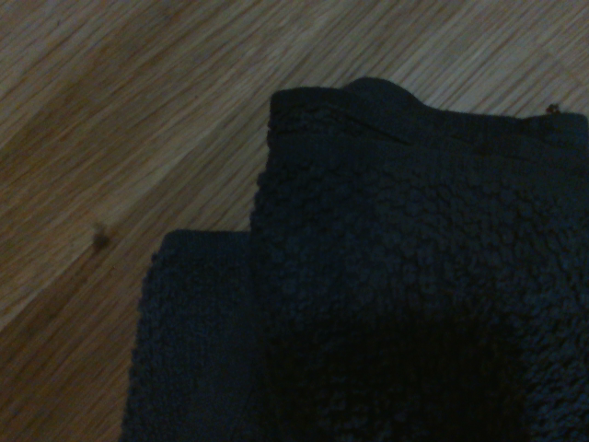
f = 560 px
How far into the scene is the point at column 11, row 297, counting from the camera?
0.244 metres.
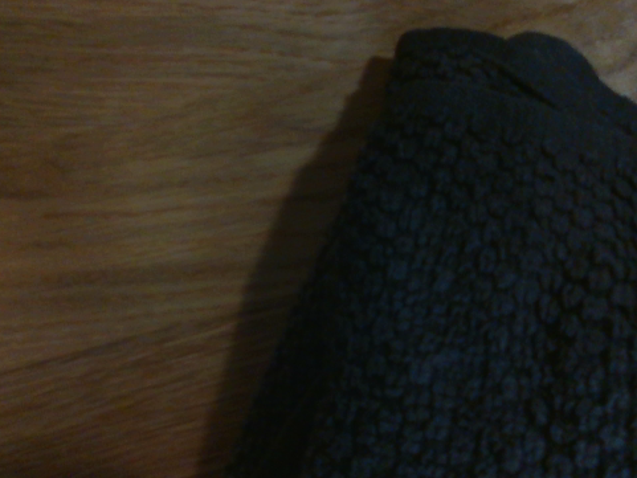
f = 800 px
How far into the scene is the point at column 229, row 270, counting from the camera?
0.187 metres.
